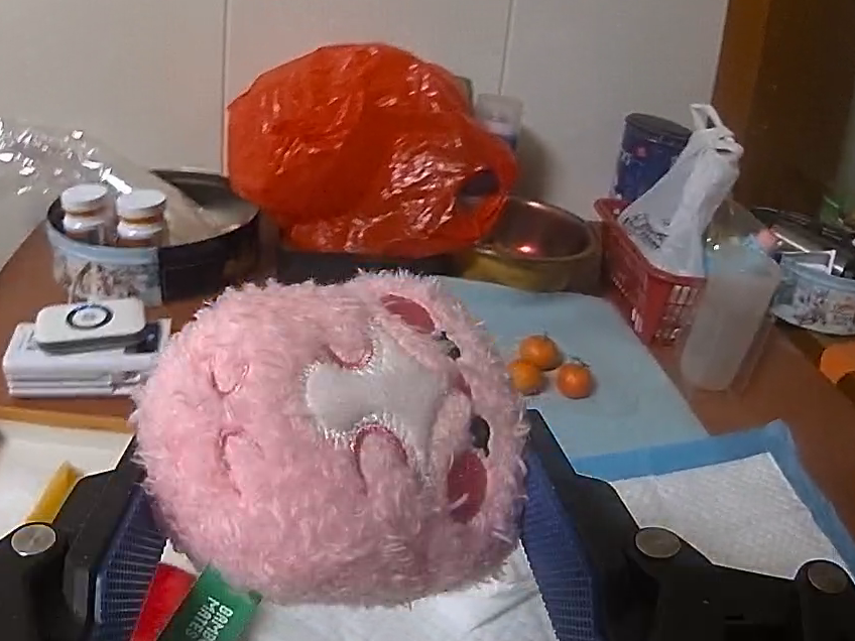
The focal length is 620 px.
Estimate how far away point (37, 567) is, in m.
0.069
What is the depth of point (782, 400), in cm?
54.4
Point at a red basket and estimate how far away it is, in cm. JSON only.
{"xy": [648, 275], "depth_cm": 60.4}
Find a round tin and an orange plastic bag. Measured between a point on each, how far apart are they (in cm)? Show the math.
Round tin: pixel (104, 245), depth ≈ 63.1 cm
Orange plastic bag: pixel (366, 149), depth ≈ 63.8 cm
Gap in the image plane ≈ 29.6 cm
Depth gap = 63.8 − 63.1 = 0.7 cm
Distance = √(gap in the image plane² + depth gap²) = √(29.6² + 0.7²) = 29.6 cm
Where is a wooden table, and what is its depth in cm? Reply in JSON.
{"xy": [795, 401], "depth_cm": 53.9}
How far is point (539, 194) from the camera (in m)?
0.937
